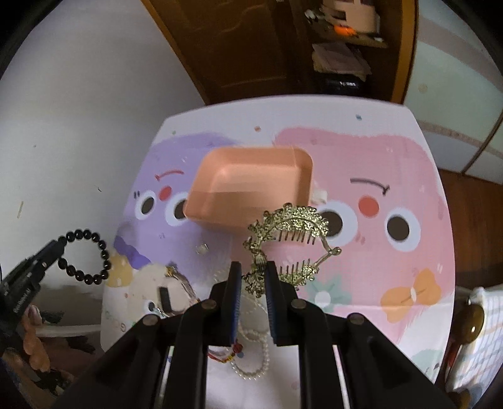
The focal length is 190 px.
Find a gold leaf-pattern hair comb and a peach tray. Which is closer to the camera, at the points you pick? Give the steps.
Gold leaf-pattern hair comb: pixel (301, 222), depth ≈ 14.4 cm
Peach tray: pixel (238, 183), depth ≈ 31.7 cm
Compare the depths: 14.4 < 31.7
Closer: gold leaf-pattern hair comb
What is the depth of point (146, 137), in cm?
91.7
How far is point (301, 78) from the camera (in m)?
1.113
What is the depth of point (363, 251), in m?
0.227
